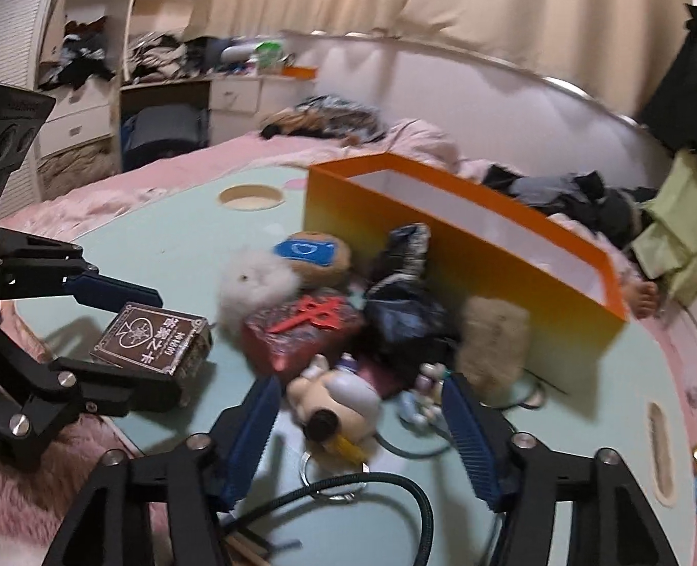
Give me the range from the camera to the point at x=294, y=398. In centimetres, please. Round it. Tell me briefly. Answer: The point at x=294, y=398 is at a depth of 12 centimetres.
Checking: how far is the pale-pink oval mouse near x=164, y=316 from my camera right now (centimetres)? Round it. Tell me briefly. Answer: There isn't a pale-pink oval mouse in this view.
Is there a small doll keychain in view? Answer: yes
